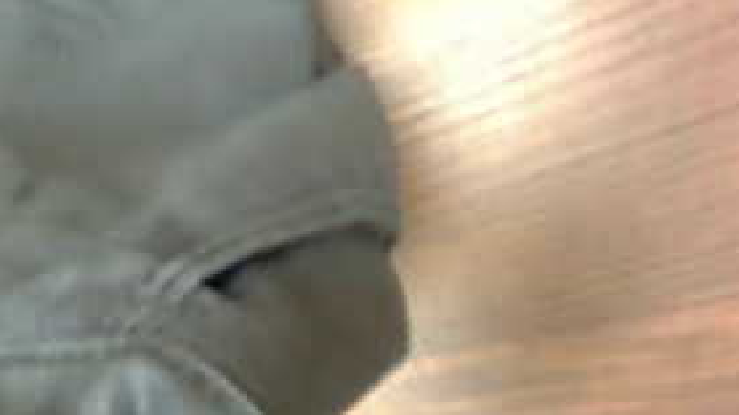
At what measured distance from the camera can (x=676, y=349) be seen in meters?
0.34

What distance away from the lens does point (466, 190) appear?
35.1cm

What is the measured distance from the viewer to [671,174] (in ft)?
1.13

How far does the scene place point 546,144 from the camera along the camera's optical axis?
34.7 centimetres

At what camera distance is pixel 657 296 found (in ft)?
1.13

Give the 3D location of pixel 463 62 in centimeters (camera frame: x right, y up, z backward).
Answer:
(3.5, 5.7, -34.9)

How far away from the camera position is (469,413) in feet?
1.16

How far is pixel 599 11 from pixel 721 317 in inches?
4.74

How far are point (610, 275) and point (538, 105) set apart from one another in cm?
6.9

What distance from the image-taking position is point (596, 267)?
13.66 inches

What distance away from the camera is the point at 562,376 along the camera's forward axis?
0.35 meters

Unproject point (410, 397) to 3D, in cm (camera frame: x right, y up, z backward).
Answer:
(1.5, -7.6, -35.7)

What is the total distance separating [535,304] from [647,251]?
1.74 inches

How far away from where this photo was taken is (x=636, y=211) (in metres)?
0.34

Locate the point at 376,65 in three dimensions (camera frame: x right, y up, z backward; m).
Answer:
(0.001, 0.057, -0.353)
